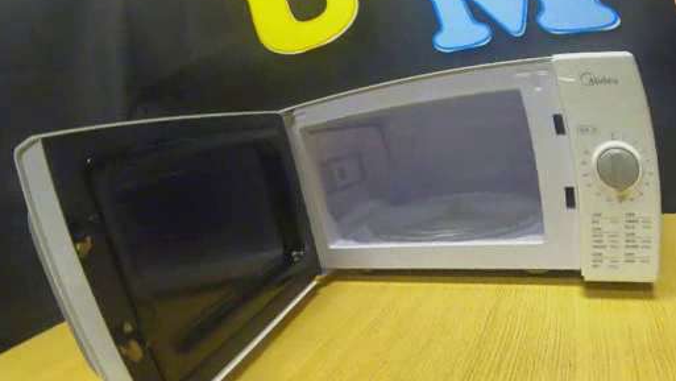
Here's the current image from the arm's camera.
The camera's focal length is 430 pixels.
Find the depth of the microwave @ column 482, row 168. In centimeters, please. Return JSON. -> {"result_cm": 48.2}
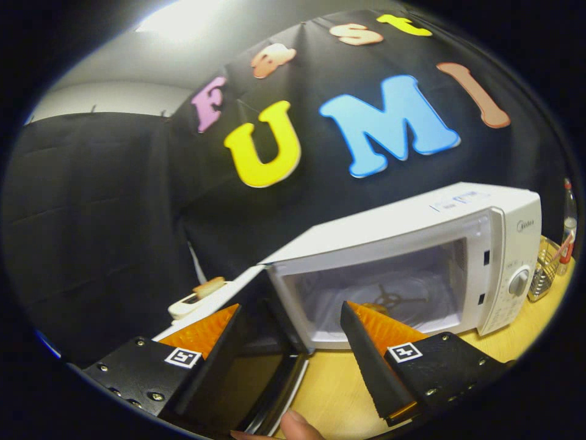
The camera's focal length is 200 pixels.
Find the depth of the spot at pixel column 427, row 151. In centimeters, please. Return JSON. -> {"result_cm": 39.4}
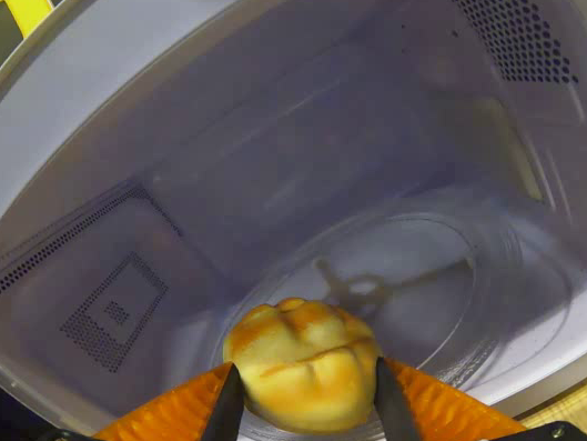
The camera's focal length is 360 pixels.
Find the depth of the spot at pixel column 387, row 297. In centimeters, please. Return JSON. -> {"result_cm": 21.9}
